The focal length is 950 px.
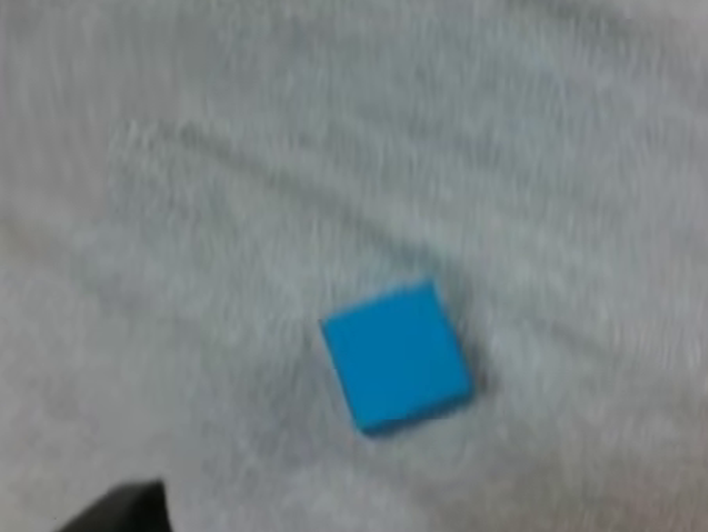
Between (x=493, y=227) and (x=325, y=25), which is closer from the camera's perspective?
(x=493, y=227)

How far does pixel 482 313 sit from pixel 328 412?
0.066m

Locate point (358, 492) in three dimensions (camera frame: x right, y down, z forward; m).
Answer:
(0.002, 0.080, 0.335)

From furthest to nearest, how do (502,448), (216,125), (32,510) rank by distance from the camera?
(216,125) → (32,510) → (502,448)

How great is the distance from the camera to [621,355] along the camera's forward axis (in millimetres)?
331

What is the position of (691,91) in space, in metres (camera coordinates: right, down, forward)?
(0.124, -0.064, 0.348)

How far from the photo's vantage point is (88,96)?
15.27 inches

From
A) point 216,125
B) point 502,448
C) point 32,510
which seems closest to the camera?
point 502,448

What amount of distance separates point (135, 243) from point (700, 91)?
21.9 centimetres

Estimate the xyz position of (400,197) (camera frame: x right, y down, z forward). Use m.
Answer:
(0.018, -0.026, 0.357)

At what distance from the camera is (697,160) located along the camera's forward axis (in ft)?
1.120

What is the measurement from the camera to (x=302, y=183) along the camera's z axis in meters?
0.365

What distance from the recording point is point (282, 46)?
37.9 cm

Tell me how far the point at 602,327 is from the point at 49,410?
0.205 metres

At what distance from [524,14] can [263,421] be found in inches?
7.16

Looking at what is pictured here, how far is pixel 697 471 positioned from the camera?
0.318m

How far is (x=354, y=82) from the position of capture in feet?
1.217

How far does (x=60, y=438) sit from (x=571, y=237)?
201 mm

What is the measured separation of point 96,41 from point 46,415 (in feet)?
0.486

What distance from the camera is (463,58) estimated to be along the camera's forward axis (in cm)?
36.5

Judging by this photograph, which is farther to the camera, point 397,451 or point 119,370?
point 119,370

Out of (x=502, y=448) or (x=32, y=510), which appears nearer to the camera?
(x=502, y=448)

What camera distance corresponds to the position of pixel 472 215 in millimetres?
351
